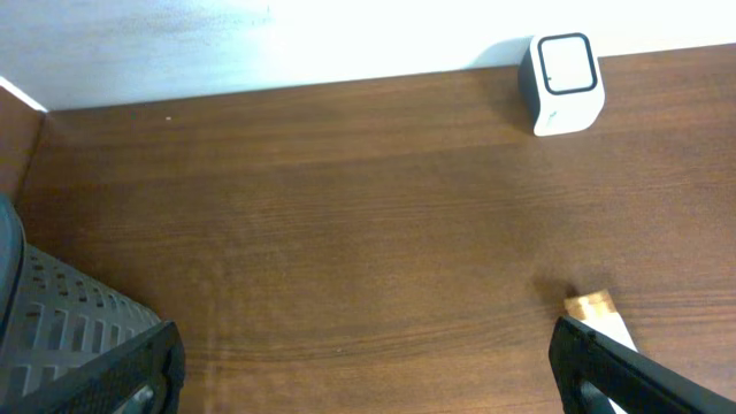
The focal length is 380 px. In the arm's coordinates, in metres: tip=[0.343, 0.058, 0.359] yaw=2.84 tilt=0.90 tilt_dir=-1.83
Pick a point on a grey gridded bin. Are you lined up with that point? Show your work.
Grey gridded bin: pixel (70, 317)
Where the gripper would land, going straight down: (383, 373)
Offset right in the picture ≈ -0.234 m
Offset up in the picture ≈ 0.032 m
Picture right, in the arm's axes = (cos(yaw), sin(yaw)) = (cos(2.84), sin(2.84)) = (-0.955, 0.297)
Picture up, in the arm's axes = (-sin(yaw), cos(yaw)) = (-0.297, -0.955)
Move = offset right × picture right + offset up × picture up = -0.234 × (-0.955, 0.297) + 0.032 × (-0.297, -0.955) = (0.214, -0.100) m
New position = tip + move = (0.343, 0.058) + (0.214, -0.100) = (0.557, -0.042) m
Distance to move = √(0.214² + (-0.100)²) = 0.236 m
Lined up (within 0.02 m)? 0.236 ≥ 0.02, so no
